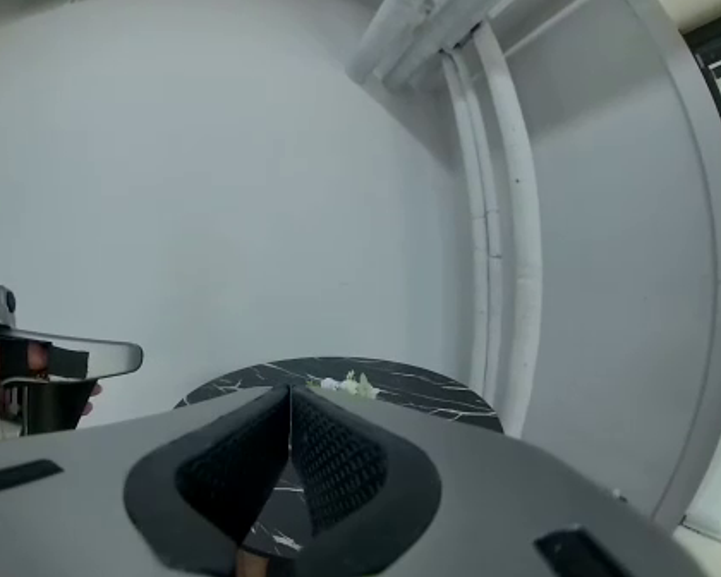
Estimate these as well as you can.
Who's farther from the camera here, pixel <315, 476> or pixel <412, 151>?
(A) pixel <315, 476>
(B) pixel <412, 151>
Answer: (B) pixel <412, 151>
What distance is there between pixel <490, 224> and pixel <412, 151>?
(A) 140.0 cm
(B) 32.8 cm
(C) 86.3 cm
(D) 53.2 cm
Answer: (D) 53.2 cm
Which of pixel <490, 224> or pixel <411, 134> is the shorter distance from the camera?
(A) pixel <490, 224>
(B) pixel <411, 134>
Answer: (A) pixel <490, 224>
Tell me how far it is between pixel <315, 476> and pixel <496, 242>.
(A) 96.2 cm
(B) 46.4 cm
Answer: (A) 96.2 cm
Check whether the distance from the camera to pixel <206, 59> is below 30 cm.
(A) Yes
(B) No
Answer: (B) No
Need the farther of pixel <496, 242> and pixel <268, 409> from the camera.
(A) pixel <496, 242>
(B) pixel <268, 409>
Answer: (A) pixel <496, 242>
